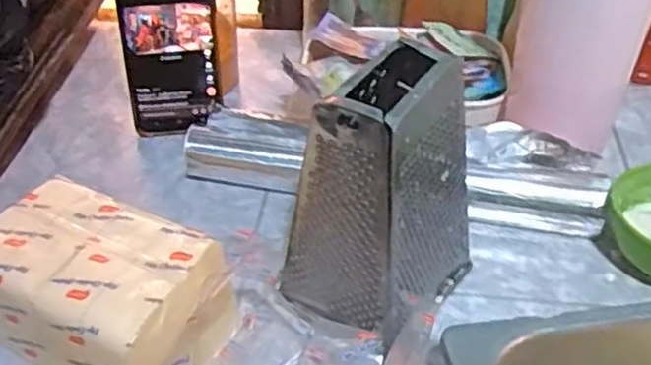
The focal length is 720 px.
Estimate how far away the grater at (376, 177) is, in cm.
42.5
